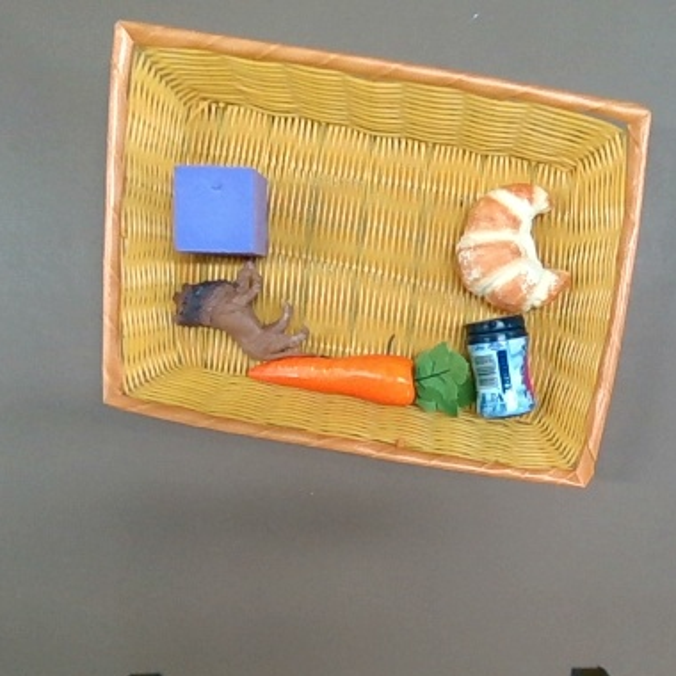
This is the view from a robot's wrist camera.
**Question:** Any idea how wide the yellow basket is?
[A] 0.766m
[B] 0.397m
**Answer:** B

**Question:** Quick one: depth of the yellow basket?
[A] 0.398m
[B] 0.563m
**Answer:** B

